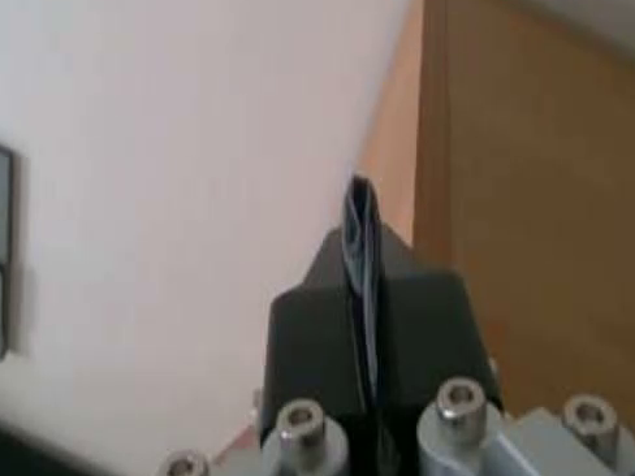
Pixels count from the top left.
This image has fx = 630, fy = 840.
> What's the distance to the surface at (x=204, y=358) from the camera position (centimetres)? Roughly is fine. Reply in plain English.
In this image, the depth of the surface at (x=204, y=358) is roughly 53 cm.
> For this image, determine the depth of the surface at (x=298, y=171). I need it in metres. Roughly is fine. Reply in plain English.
The range from the camera to the surface at (x=298, y=171) is 0.43 m.
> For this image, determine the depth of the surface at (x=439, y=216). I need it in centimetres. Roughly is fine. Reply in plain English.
Measured from the camera, the surface at (x=439, y=216) is 20 cm away.
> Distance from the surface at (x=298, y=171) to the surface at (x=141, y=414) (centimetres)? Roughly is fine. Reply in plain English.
The direct distance between the surface at (x=141, y=414) and the surface at (x=298, y=171) works out to 26 cm.
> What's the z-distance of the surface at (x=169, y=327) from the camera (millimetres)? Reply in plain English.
The surface at (x=169, y=327) is at a depth of 524 mm.
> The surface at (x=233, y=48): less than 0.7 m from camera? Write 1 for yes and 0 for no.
1
